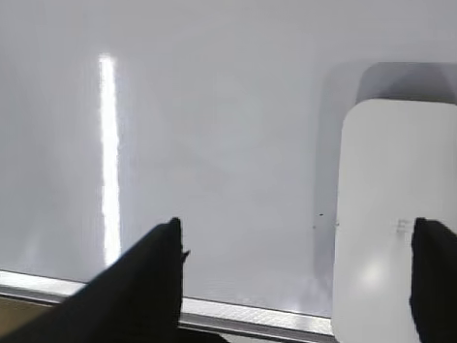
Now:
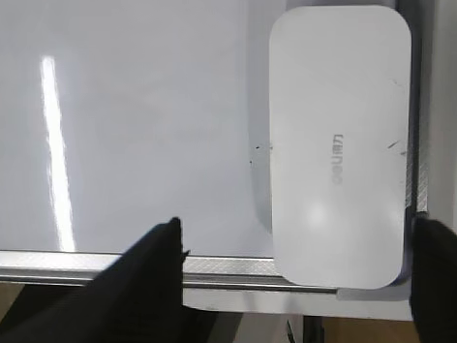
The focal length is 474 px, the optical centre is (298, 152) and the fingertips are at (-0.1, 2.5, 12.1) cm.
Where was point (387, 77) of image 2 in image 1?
[453, 173]
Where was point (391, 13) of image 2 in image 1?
out of view
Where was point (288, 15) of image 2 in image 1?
[361, 105]
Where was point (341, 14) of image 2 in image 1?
[412, 109]
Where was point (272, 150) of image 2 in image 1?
[338, 227]
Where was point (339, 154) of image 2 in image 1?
[402, 238]
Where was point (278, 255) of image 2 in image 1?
[335, 317]
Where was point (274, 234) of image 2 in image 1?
[334, 299]
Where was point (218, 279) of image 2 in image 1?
[273, 331]
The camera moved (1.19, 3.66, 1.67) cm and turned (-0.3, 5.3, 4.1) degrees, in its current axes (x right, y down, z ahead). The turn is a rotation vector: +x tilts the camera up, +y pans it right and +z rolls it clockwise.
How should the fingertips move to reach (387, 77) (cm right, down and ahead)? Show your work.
Match in image 1: (453, 173)
Lens distortion: small
With the camera's turn undone = (453, 173) rotated by (0.3, -5.3, -4.1) degrees = (407, 161)
Disparity in y = 161 - 77 = 84 px
Pixels from centre = 161 - 152 = 9 px
Depth = (focal length * move down - pixels from centre * move ahead) / disparity = (474 * 3.66 - 9 * 1.67) / 84 = (1734.84 - 15.03) / 84 = 1719.81 / 84 = 20.5 cm
Right of the camera = (x - centre x) * depth / focal length = (387 - 298) * 20.5 / 474 = 3.8 cm
Down from the camera = (y - centre y) * depth / focal length = (77 - 152) * 20.5 / 474 = -3.2 cm
Offset = (right, down, depth) - fingertips = (3.8, -3.2, 20.5) - (-0.1, 2.5, 12.1) = (3.9, -5.7, 8.4) cm
Would the fingertips close on that exact spot? no
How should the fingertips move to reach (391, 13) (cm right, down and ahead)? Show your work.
Match in image 1: out of view, so can't triangulate
Depth by eye ≈ 20.6 cm
Right of the camera = (x - centre x) * depth / focal length = (391 - 298) * 20.6 / 474 = 4.0 cm
Down from the camera = (y - centre y) * depth / focal length = (13 - 152) * 20.6 / 474 = -6.0 cm
Offset = (right, down, depth) - fingertips = (4.0, -6.0, 20.6) - (-0.1, 2.5, 12.1) = (4.1, -8.5, 8.5) cm
Would the fingertips close on that exact spot? no
